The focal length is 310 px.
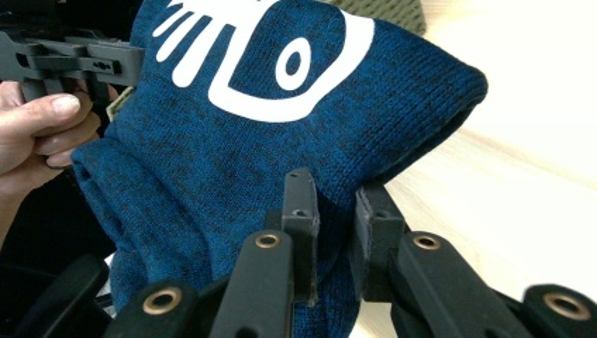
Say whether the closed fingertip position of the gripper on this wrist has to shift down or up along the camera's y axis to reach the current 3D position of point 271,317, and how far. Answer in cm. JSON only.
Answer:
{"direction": "down", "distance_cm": 1.7}

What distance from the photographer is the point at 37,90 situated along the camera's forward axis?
8.71 inches

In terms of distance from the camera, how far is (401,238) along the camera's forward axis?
0.072 m

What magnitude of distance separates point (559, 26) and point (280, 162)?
339 millimetres

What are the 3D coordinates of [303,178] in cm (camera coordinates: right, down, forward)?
(0.2, 0.3, 9.8)

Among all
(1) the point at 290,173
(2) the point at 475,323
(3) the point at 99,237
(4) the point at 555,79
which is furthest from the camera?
(3) the point at 99,237

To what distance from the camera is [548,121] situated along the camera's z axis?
257mm

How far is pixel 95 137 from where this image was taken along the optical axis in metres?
0.254

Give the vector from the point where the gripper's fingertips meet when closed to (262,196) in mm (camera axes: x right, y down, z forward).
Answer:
(-25, 6, 30)

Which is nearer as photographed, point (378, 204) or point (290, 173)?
point (378, 204)

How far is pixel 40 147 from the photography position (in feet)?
0.757

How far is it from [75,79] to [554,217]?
0.365 metres

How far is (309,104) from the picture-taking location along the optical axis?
12.4cm

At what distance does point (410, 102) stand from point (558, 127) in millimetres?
244

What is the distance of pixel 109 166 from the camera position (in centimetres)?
18.3

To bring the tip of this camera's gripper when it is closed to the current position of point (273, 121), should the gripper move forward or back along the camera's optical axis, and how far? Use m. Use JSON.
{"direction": "forward", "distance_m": 0.030}

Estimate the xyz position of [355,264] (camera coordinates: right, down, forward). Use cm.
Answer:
(1.7, 2.8, 8.8)

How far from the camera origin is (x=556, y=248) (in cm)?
21.0

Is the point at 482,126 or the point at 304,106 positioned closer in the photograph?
the point at 304,106

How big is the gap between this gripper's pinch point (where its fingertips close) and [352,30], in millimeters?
59

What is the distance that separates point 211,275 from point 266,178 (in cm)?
5.7

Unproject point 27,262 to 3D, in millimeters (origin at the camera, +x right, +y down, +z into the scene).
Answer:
(-1023, 355, 1149)

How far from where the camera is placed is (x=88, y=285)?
41.3 centimetres

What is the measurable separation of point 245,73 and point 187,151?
0.054 m

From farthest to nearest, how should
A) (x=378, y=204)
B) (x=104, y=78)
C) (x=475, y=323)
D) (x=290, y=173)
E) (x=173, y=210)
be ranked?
(x=104, y=78) > (x=173, y=210) > (x=290, y=173) > (x=378, y=204) > (x=475, y=323)

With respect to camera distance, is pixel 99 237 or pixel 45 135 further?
pixel 99 237

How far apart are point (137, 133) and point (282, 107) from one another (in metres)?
0.106
